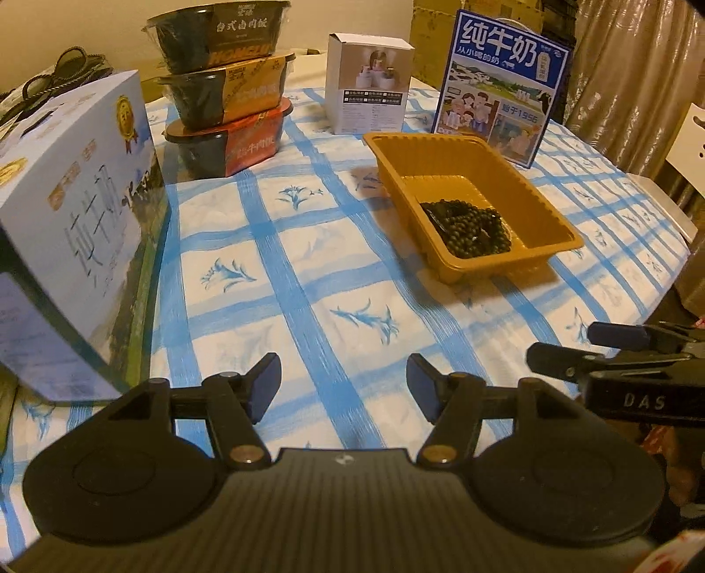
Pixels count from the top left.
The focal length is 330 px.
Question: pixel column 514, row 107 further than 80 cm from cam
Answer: nope

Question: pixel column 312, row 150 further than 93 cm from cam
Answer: nope

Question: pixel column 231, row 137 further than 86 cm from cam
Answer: nope

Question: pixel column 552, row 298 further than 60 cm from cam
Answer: nope

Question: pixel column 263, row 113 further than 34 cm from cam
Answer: yep

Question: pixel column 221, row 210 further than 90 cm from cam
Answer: nope

